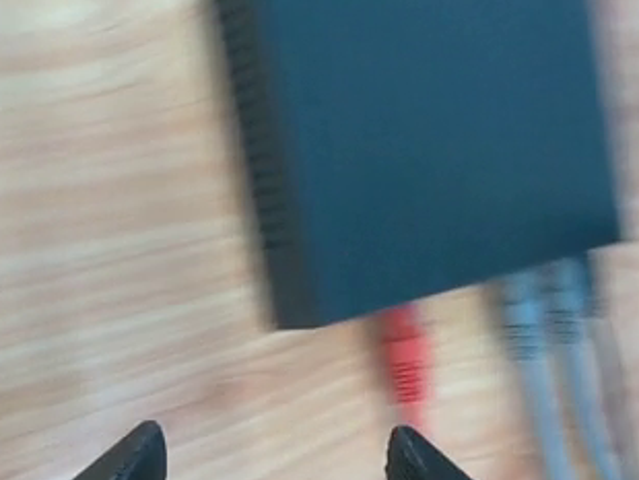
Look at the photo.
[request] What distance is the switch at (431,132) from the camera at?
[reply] 25.7 cm
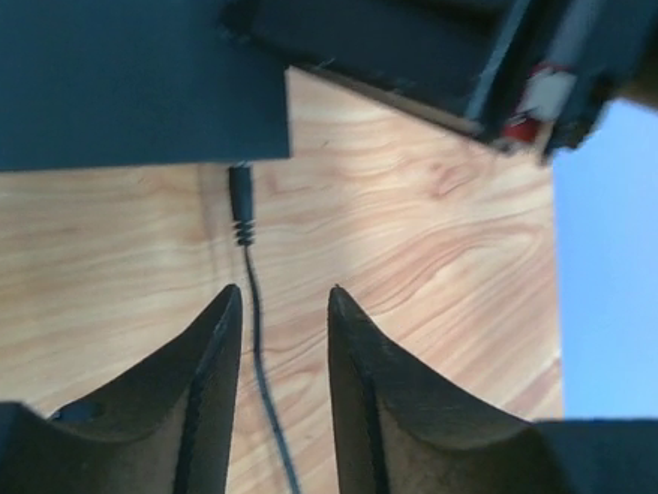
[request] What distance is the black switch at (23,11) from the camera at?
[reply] 12.1 cm
